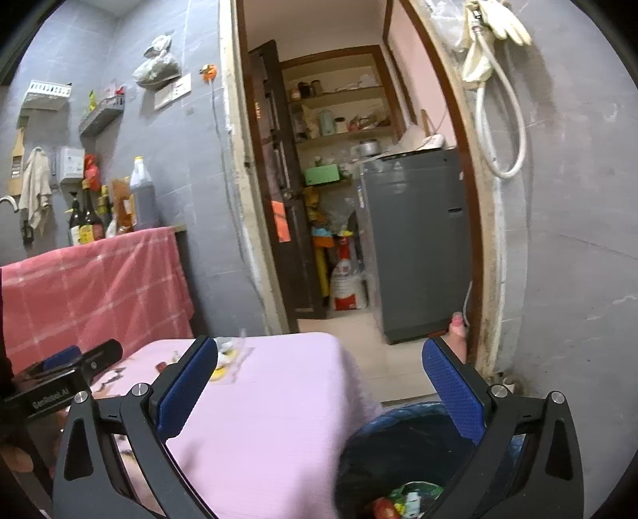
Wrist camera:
- Camera distance of point column 251, row 172, in cm?
- About 66.9 centimeters.
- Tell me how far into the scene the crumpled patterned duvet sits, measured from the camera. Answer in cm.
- No crumpled patterned duvet in this image.
- Given point column 456, row 223 and point column 456, row 372, return the one closer to the camera.
- Point column 456, row 372.
- Is a blue-lined trash bin visible? (yes/no)
- Yes.
